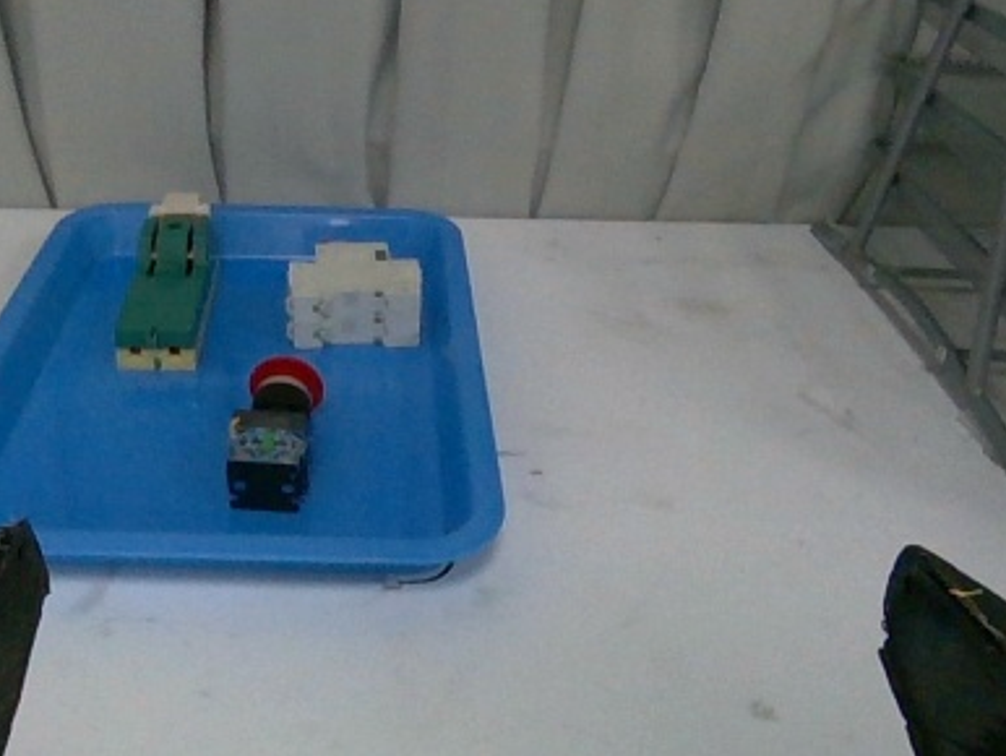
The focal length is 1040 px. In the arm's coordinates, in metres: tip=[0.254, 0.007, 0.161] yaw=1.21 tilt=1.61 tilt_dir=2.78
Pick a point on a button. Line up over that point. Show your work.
Button: at (269, 447)
Spot straight below the gripper: below the image
Error right in the image ≈ -0.041 m
Error up in the image ≈ 0.309 m
Image right, in the arm's axes = (cos(yaw), sin(yaw)) = (cos(1.21), sin(1.21)) = (0.353, 0.936)
Image up, in the arm's axes = (-sin(yaw), cos(yaw)) = (-0.936, 0.353)
Move = error right × image right + error up × image up = -0.041 × (0.353, 0.936) + 0.309 × (-0.936, 0.353) = (-0.304, 0.071) m
Goal = tip + move = (0.254, 0.007) + (-0.304, 0.071) = (-0.050, 0.078) m
Length of the move = √((-0.304)² + 0.071²) = 0.312 m
Lined up already (within 0.02 m)? 0.312 ≥ 0.02, so no
